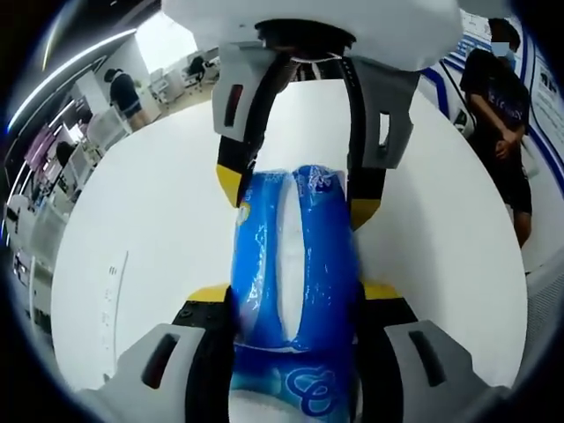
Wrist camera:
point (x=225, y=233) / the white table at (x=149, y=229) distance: 13.0 cm.
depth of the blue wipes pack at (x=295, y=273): 10.0 cm.
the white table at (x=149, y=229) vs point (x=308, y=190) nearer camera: Point (x=308, y=190).
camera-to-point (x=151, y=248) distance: 18.6 cm.
